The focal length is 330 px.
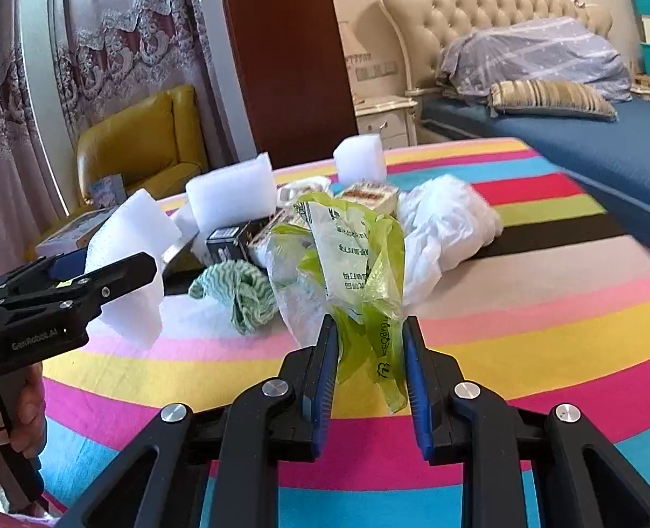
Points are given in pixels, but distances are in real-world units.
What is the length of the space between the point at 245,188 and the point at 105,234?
0.470 feet

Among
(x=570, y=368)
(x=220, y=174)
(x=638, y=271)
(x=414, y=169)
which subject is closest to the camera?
(x=570, y=368)

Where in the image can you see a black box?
[229,240]

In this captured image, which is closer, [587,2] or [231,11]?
[231,11]

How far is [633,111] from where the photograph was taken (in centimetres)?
98.9

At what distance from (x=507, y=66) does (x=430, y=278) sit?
1.699 meters

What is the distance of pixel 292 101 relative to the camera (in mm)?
786

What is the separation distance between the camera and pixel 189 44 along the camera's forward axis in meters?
1.487

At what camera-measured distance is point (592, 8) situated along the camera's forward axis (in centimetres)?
140.2

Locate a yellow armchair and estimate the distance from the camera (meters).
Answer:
(151,143), 1.492 meters

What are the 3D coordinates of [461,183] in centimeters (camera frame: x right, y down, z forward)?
(10.5, -6.2, 23.7)

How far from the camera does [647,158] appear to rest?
0.573 m

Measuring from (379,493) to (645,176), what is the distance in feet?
3.011

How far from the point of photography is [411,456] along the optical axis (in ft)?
0.461

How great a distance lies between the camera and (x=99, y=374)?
0.244 m

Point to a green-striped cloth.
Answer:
(237, 291)

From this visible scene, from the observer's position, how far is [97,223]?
1.172 m

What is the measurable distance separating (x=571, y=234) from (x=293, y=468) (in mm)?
291

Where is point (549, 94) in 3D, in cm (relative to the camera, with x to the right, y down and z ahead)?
(87.9, -68.2, 98.0)

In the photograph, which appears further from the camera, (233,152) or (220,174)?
(233,152)
